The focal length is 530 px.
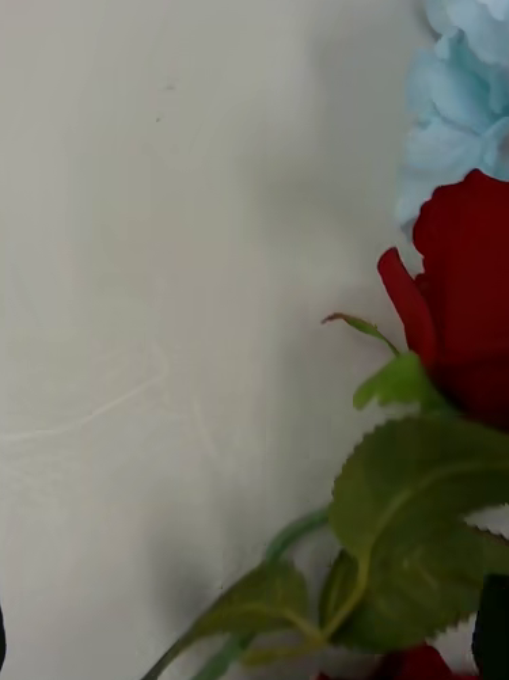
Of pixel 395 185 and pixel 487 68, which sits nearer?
pixel 487 68

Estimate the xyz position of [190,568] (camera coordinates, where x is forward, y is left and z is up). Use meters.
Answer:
(0.165, 0.020, -0.071)

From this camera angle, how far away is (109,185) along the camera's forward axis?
0.18 m

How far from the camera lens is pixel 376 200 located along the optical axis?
0.18 m

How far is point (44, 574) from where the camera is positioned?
16.3 centimetres

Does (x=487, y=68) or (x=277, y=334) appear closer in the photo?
(x=487, y=68)

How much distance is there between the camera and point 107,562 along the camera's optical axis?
0.16 m

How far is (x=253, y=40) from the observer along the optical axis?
0.18m

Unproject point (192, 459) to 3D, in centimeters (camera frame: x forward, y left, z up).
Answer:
(16.9, 2.0, -3.8)

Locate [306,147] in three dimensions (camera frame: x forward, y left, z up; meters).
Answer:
(0.181, -0.018, 0.066)

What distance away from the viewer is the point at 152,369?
0.562 feet

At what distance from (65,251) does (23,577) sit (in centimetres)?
10.4

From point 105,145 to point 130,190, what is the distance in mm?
19

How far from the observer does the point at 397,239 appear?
179 mm

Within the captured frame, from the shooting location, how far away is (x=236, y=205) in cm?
17.8

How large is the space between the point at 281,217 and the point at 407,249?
0.142 feet

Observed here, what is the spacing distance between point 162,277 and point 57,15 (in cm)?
10.3

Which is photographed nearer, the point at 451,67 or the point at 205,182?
the point at 451,67

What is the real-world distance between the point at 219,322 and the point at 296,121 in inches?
2.95

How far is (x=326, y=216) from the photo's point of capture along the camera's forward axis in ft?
0.59

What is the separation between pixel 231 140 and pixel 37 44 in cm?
7.7
